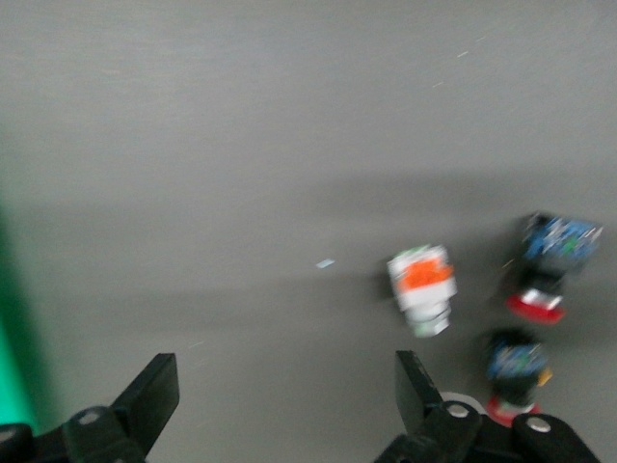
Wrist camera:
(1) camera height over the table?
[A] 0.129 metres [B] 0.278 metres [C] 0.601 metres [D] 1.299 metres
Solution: [B] 0.278 metres
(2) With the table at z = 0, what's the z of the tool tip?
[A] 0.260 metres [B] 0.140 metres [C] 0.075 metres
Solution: [B] 0.140 metres
